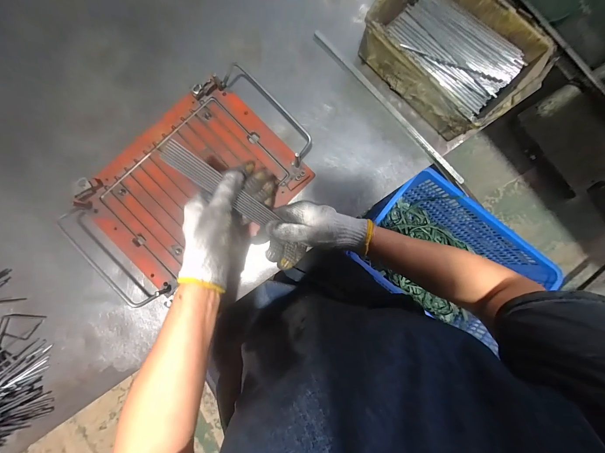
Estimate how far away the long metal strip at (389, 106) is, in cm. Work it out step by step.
Endpoints: (315, 32), (463, 183)
Physical size ≈ 36.5 cm
Apparent size = √((463 − 315)² + (183 − 32)²) = 211 px
Focal length ≈ 260 px
Distance from the camera = focal length × physical size / apparent size = 260 × 36.5 / 211 = 45.0 cm
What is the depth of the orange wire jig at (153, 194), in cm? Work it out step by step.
Endpoints: (90, 264), (283, 107)
Physical size ≈ 39.8 cm
Apparent size = √((283 − 90)² + (264 − 107)²) = 249 px
Distance from the camera = focal length × physical size / apparent size = 260 × 39.8 / 249 = 41.6 cm
